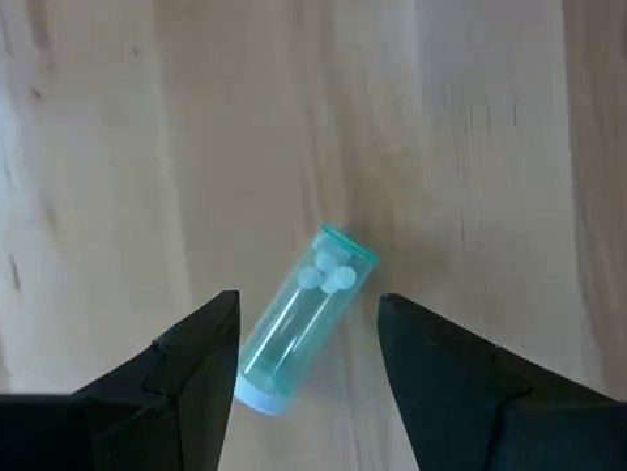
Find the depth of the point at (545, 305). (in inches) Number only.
5.8
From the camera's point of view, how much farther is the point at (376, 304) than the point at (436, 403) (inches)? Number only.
2.8
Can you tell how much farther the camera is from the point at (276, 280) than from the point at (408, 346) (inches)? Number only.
2.5
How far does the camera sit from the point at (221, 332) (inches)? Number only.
3.1
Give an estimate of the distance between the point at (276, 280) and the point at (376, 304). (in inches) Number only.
1.4
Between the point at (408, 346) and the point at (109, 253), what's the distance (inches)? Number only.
4.8
